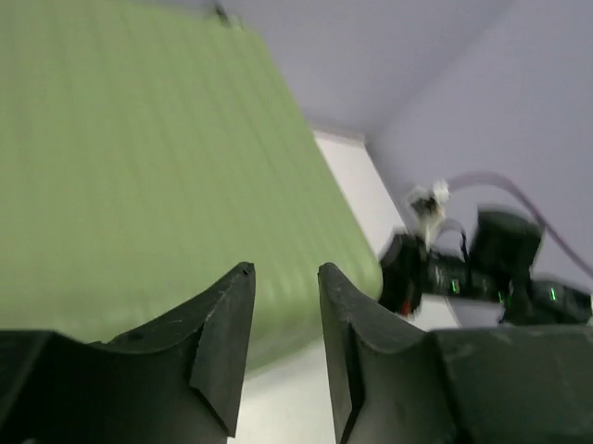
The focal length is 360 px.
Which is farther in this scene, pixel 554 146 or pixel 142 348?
pixel 554 146

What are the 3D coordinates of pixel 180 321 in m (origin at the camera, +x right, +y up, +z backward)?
(-0.028, -0.022, -0.084)

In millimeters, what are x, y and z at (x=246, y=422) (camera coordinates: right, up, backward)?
(-64, -237, -436)

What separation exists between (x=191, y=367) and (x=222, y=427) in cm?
3.9

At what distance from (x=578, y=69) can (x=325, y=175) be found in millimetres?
661

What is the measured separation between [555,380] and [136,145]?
26.6 centimetres

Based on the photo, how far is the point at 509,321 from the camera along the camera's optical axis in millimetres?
404

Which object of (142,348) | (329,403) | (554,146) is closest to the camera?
(142,348)

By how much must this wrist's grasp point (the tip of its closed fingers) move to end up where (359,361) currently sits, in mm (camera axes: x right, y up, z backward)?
(17, -8, 85)

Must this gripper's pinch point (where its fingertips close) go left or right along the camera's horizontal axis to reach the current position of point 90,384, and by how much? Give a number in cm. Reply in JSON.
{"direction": "left", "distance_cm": 1.8}

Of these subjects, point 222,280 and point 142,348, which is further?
point 222,280

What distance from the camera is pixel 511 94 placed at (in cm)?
78.1

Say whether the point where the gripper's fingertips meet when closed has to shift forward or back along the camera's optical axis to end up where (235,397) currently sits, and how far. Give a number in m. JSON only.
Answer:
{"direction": "back", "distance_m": 0.035}

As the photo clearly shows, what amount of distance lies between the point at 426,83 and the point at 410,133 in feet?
0.427

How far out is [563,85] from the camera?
27.88 inches

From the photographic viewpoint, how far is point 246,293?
138 mm

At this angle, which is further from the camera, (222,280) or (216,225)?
(216,225)

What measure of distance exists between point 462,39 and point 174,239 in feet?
2.810

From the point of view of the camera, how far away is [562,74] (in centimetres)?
70.9

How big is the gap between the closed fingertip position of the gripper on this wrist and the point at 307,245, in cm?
14.3

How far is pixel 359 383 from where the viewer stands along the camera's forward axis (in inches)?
2.61

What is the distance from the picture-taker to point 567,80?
2.310 feet

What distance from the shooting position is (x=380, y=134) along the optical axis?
105.4 centimetres

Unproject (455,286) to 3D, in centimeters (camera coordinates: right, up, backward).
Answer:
(17.9, -6.8, -41.3)

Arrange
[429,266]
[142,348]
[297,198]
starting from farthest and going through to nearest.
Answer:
[429,266] > [297,198] > [142,348]

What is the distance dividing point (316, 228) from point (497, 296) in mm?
251

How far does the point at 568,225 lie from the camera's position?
0.705 meters
